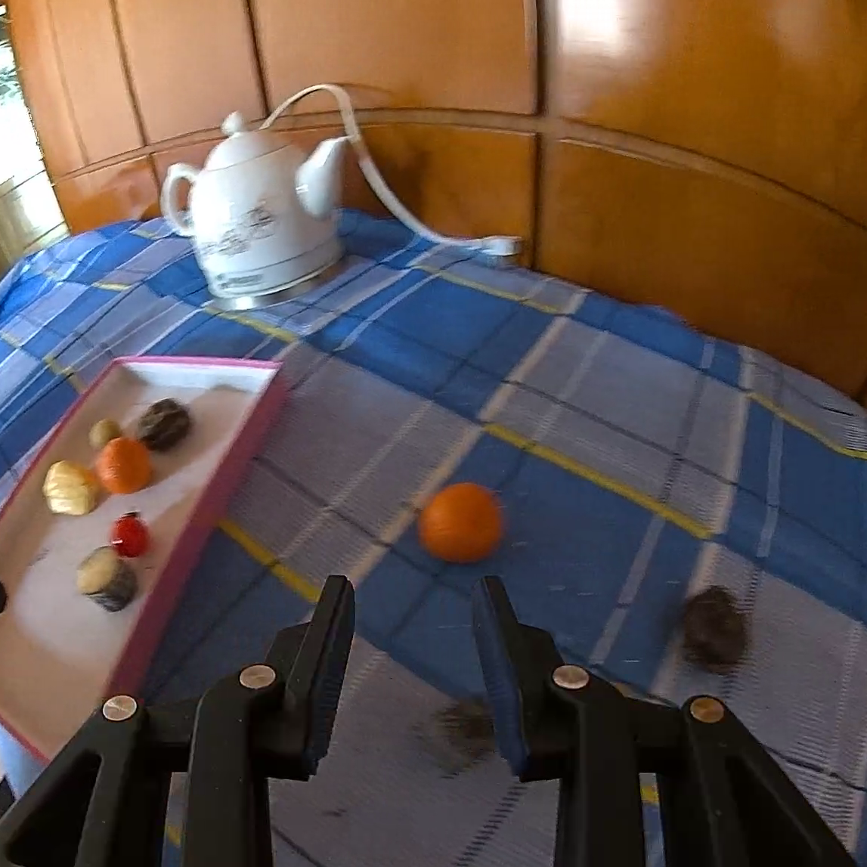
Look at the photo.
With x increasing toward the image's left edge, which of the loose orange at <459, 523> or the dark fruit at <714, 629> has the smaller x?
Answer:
The dark fruit.
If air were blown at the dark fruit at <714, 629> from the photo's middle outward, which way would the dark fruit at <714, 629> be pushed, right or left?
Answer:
Right.
